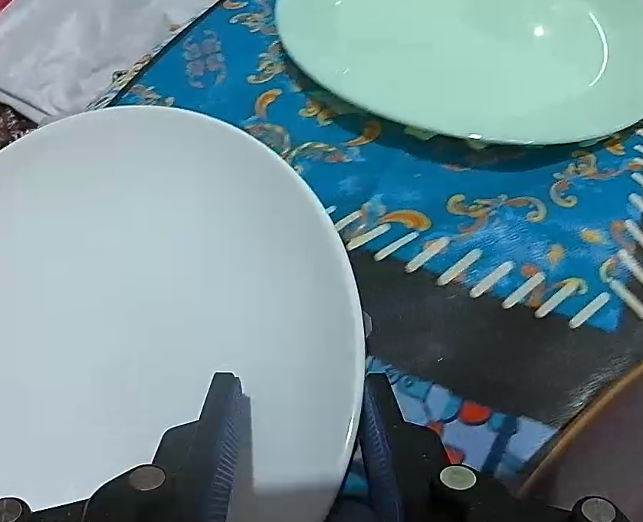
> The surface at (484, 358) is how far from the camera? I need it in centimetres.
11.9 centimetres
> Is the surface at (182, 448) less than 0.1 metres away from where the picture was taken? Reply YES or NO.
YES
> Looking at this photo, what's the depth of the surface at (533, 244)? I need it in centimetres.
12.9 centimetres
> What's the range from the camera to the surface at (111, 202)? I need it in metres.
0.155 metres
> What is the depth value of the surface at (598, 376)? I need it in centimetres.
10.5 centimetres
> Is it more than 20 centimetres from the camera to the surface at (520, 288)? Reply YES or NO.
NO
